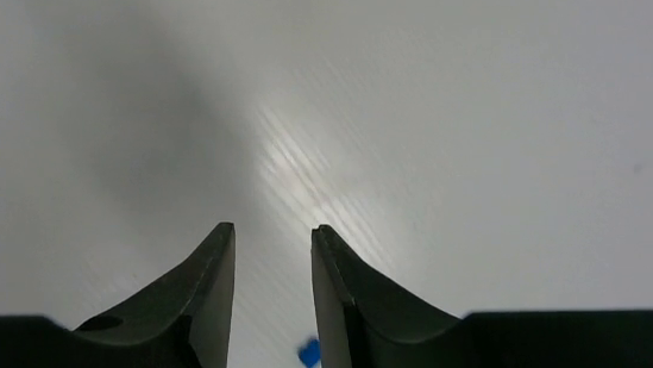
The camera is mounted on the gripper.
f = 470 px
**How far forward must the end effector still travel before its fingertips draw level with the small blue brick @ (308,357)?**
1.3 cm.

**Should the TCP slide left or right to align with the small blue brick @ (308,357)?**
Right.

